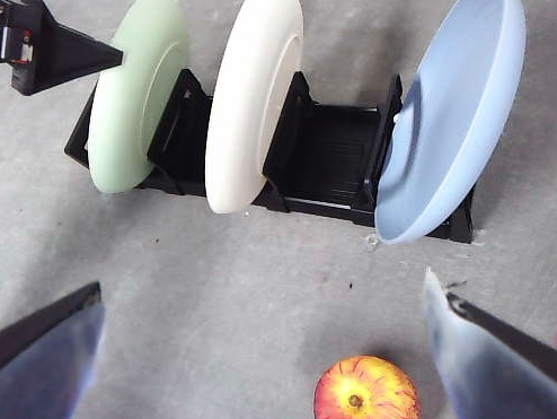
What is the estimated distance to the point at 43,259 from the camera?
1.927ft

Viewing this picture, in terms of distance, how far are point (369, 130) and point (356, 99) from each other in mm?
45

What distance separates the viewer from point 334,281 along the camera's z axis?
45.1 centimetres

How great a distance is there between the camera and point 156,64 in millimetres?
432

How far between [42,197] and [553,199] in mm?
558

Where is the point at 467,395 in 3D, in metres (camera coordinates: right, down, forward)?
(0.041, 0.040, 0.113)

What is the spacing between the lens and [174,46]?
462mm

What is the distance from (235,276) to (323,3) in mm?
333

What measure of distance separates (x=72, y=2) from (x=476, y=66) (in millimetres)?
651

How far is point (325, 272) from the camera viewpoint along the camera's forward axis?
0.46m

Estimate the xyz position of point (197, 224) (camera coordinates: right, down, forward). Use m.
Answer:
(-0.084, 0.015, 0.528)

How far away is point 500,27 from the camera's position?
0.910 feet

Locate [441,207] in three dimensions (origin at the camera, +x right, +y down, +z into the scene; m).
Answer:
(0.097, -0.001, 0.304)

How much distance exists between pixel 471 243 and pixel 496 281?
0.118 feet

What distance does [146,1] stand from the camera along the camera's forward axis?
16.31 inches

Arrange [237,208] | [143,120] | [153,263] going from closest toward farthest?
[237,208], [143,120], [153,263]

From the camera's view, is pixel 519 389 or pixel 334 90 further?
pixel 334 90

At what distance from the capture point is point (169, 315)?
496 millimetres

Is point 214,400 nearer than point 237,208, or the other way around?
point 237,208

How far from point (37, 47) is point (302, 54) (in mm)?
300

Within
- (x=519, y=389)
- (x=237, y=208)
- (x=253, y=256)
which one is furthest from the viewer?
(x=253, y=256)

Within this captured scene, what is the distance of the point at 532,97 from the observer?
452mm

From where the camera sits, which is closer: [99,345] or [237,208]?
[237,208]
